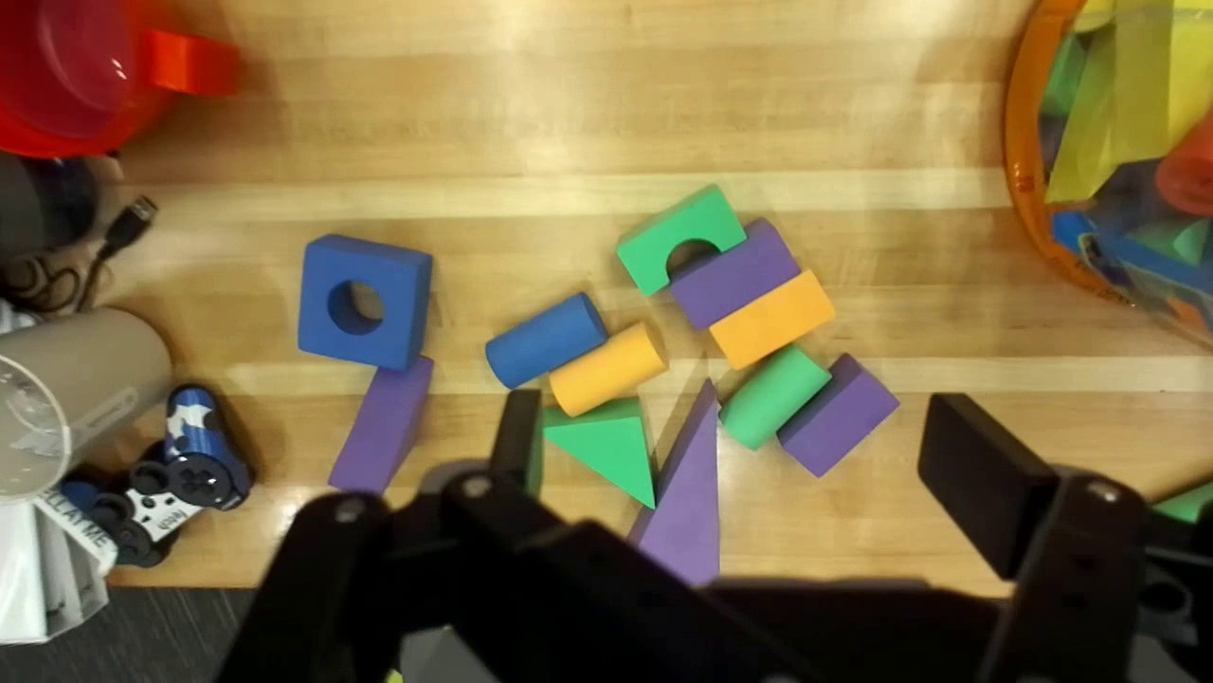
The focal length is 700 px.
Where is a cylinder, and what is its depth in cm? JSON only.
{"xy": [607, 369], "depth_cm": 45.9}
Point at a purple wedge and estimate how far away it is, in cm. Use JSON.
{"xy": [687, 503], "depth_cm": 50.0}
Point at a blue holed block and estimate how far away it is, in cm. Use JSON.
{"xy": [364, 299], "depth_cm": 49.0}
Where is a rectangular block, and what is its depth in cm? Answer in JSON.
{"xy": [771, 319], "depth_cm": 44.6}
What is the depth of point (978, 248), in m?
0.471
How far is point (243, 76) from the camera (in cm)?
45.6
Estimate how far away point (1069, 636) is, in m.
0.076
